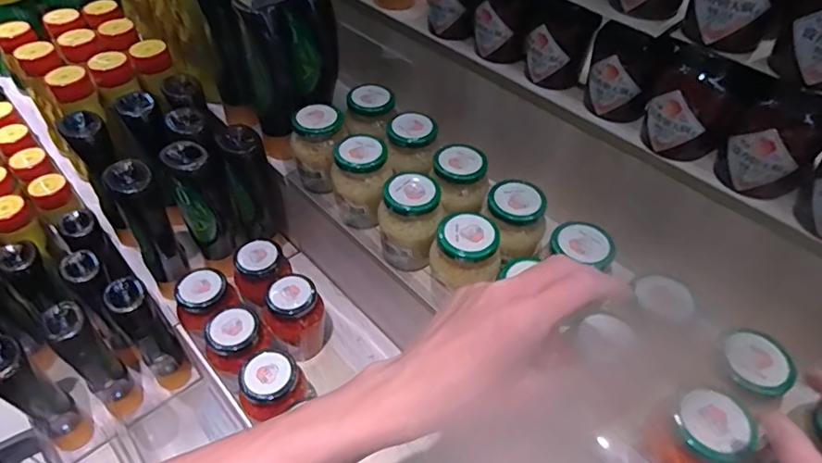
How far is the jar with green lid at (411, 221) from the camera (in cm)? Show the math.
Opposite edges: (421, 173), (398, 269)
Real size ≈ 10.7 cm
Apparent size = √((421 - 398)² + (269 - 173)²) = 99 px
Focal length ≈ 530 px
Depth = focal length × real size / apparent size = 530 × 10.7 / 99 = 57.3 cm
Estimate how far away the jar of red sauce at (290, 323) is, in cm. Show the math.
Opposite edges: (297, 273), (297, 361)
Real size ≈ 10.9 cm
Apparent size = 361 - 273 = 88 px
Depth = focal length × real size / apparent size = 530 × 10.9 / 88 = 65.6 cm
